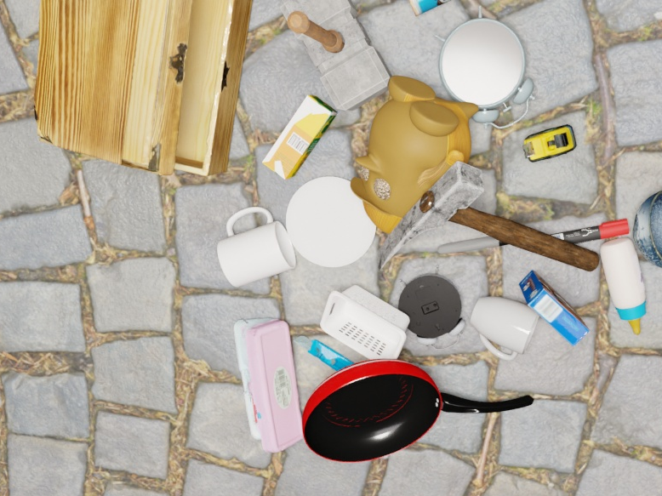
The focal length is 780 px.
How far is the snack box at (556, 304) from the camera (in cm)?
110.7
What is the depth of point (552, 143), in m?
1.072
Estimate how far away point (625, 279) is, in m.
1.121
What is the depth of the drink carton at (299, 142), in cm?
111.3
